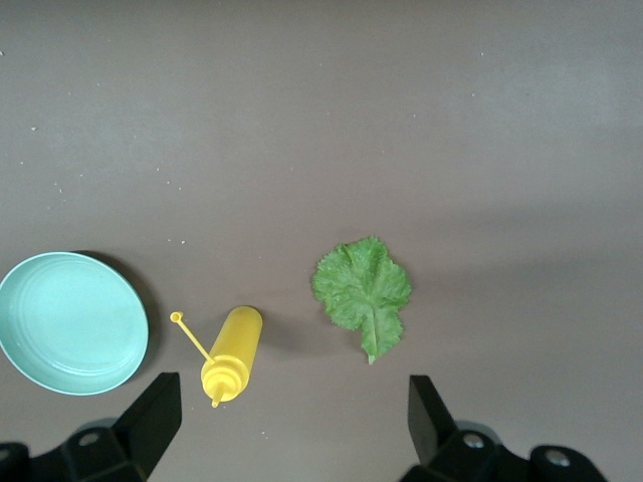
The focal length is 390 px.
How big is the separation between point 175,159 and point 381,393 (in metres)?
0.414

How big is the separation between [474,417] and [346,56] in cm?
51.0

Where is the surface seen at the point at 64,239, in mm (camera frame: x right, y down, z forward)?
(-337, -4, 501)

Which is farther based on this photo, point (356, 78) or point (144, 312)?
point (144, 312)

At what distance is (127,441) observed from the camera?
0.367ft

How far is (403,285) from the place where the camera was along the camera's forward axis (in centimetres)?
49.5

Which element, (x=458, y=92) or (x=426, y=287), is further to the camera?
(x=426, y=287)

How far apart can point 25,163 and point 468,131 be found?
0.549m

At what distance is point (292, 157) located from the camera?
18.74 inches

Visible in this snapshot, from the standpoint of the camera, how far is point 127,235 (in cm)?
49.8

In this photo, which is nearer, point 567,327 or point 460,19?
point 460,19

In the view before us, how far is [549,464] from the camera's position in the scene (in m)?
0.093

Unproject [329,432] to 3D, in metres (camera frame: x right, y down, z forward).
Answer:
(0.007, 0.272, 0.555)

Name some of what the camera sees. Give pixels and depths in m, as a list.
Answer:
- mint green plate (71, 320): 0.518 m
- yellow squeeze bottle (231, 351): 0.395 m
- green lettuce leaf (365, 285): 0.498 m

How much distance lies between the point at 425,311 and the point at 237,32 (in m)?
0.415

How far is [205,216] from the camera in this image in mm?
492

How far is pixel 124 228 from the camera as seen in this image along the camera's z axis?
0.497m

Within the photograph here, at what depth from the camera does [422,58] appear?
0.451 meters
